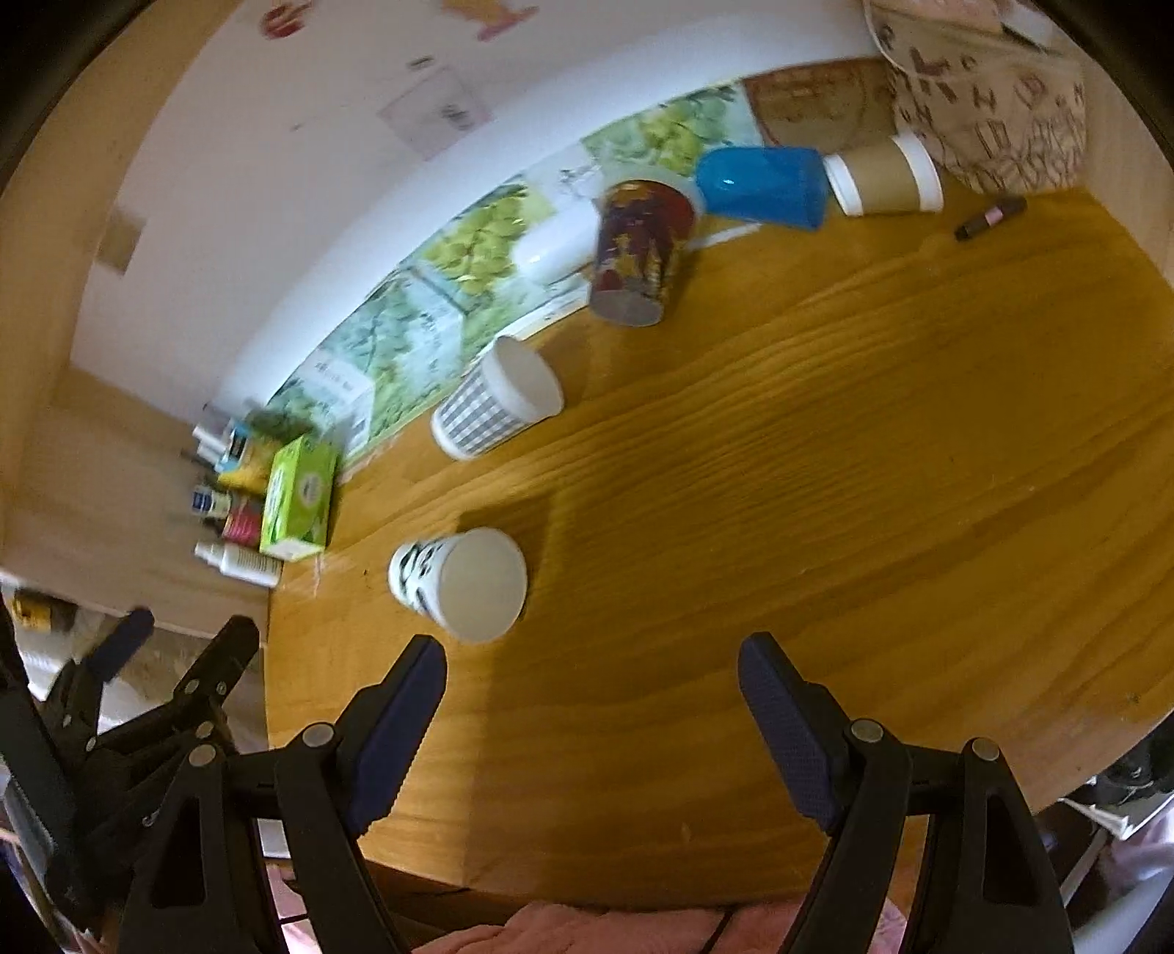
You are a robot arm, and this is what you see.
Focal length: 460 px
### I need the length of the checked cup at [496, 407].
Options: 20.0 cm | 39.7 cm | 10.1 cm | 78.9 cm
10.1 cm

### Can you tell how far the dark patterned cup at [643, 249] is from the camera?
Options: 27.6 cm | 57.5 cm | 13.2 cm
27.6 cm

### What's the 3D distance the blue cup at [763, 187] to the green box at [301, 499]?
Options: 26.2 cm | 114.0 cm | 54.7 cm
54.7 cm

